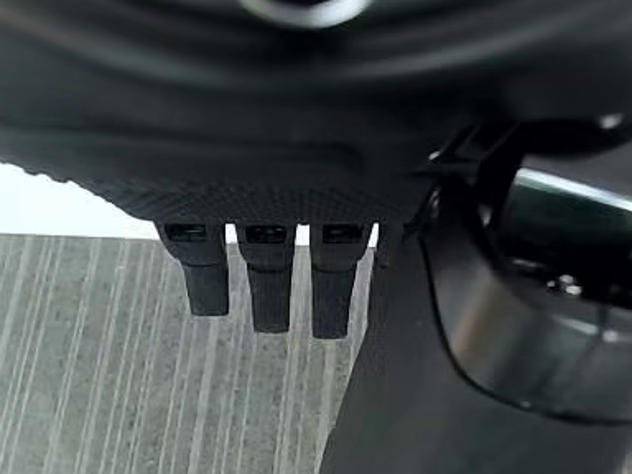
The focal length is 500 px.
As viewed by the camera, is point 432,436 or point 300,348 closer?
point 432,436

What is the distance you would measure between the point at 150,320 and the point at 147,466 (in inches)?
7.26

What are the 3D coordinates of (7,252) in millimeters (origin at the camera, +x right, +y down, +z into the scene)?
(-436, 23, 709)

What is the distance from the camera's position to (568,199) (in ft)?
0.20

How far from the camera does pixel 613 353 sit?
57 mm

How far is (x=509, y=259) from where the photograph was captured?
0.07 metres

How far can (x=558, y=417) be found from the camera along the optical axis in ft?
0.20

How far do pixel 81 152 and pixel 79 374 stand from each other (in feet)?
2.15

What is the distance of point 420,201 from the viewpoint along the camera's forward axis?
0.08 metres

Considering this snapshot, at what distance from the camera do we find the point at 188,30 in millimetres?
53

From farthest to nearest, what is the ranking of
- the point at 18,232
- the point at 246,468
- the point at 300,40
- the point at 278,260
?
the point at 18,232, the point at 246,468, the point at 278,260, the point at 300,40

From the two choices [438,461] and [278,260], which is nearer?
[438,461]

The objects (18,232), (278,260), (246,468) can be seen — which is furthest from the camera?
(18,232)

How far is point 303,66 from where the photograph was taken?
0.178ft

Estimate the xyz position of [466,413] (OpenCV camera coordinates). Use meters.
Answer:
(0.020, 0.023, 0.062)

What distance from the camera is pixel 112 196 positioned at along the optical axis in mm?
82

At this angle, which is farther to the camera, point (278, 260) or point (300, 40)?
point (278, 260)

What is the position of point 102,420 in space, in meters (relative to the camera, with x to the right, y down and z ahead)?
(-0.268, 0.230, 0.599)

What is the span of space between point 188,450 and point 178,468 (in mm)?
24

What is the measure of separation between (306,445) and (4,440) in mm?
391

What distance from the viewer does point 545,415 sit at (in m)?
0.06

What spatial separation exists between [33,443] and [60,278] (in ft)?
0.72
